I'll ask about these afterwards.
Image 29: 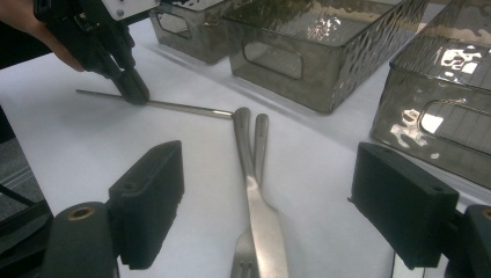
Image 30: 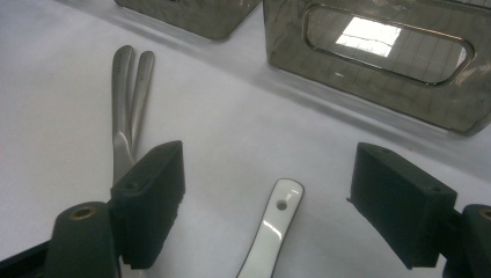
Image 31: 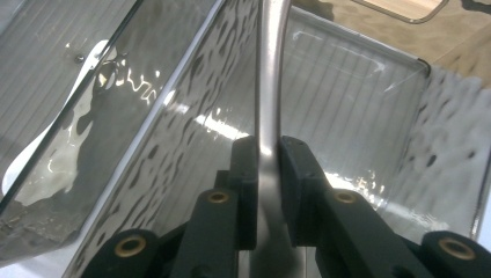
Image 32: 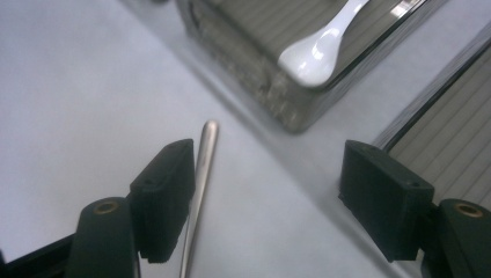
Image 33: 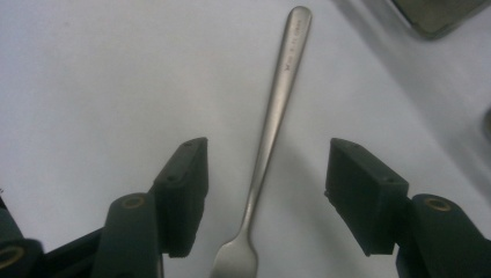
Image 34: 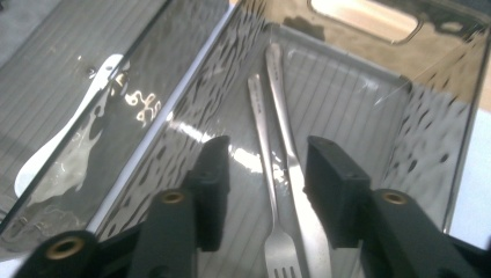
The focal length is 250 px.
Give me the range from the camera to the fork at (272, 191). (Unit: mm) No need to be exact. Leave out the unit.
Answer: 201
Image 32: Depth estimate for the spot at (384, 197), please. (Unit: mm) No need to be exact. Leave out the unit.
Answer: 75
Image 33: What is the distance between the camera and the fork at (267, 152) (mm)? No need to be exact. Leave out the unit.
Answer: 136
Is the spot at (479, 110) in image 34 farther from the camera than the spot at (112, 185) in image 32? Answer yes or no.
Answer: yes
